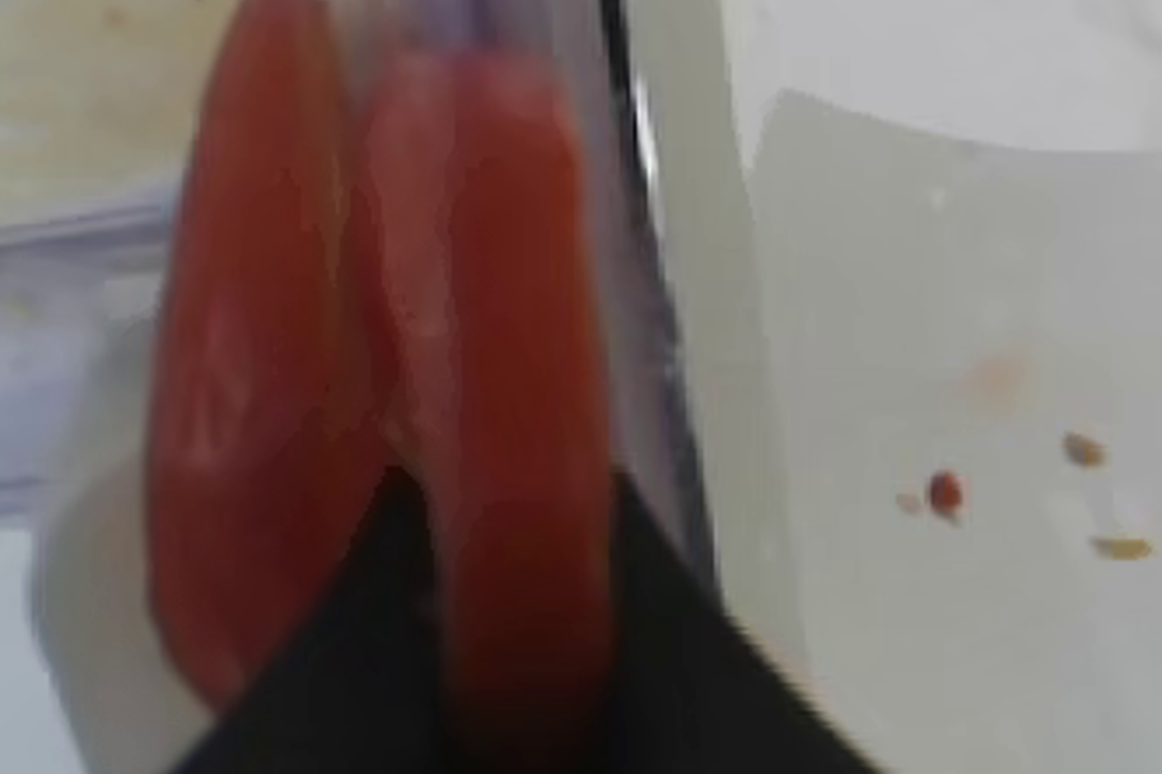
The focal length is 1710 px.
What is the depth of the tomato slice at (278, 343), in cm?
12.6
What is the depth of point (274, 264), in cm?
13.0
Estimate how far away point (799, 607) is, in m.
0.195
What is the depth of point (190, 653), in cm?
12.7
